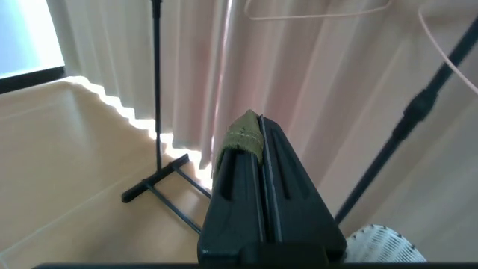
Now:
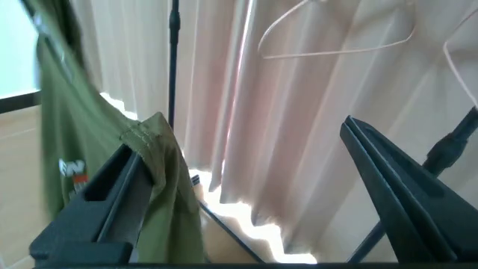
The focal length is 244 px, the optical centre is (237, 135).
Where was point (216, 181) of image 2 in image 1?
[206, 158]
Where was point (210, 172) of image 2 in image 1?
[199, 151]
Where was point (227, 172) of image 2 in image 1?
[217, 147]
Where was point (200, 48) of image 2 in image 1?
[184, 23]
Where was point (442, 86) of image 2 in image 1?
[418, 51]
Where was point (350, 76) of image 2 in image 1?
[333, 45]
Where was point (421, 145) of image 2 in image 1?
[399, 109]
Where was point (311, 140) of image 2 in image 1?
[297, 111]
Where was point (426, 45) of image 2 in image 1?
[404, 11]
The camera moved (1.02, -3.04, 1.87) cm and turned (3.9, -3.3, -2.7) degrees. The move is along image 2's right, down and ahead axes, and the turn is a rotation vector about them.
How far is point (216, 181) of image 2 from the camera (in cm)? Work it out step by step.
In image 1: (206, 158)
Lens distortion: small
Without the rotation = (206, 158) rotated by (-3.9, 3.3, 2.7) degrees = (219, 174)
Disparity in y = 174 - 181 = -7 px, too small to triangulate
Depth by eye ~ 117.6 cm
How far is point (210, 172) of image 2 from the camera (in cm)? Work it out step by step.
In image 1: (199, 151)
Lens distortion: small
Without the rotation = (199, 151) rotated by (-3.9, 3.3, 2.7) degrees = (212, 166)
Disparity in y = 166 - 172 = -6 px, too small to triangulate
Depth by eye ~ 116.7 cm
